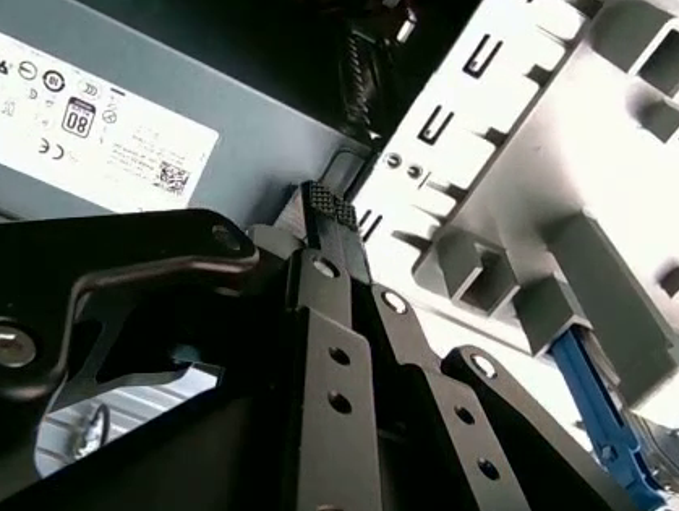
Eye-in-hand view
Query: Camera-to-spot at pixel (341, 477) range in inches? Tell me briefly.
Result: Somewhere near 2.8 inches.
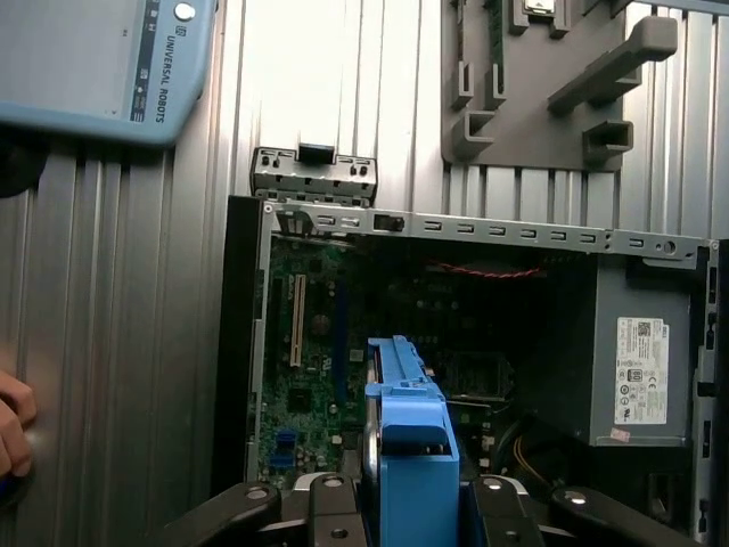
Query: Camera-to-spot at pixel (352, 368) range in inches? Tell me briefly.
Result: Somewhere near 17.2 inches.
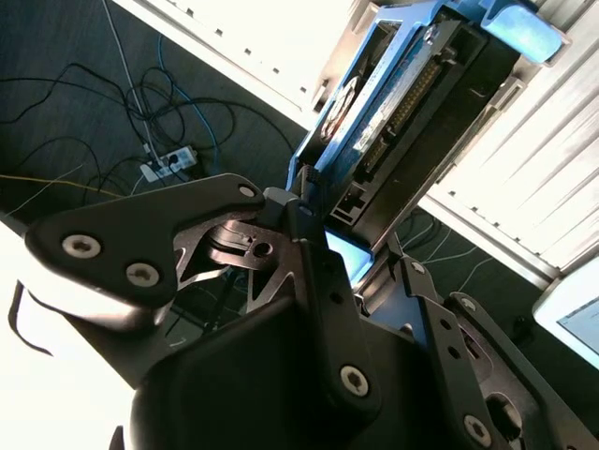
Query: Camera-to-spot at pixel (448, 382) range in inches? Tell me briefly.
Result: Somewhere near 3.2 inches.
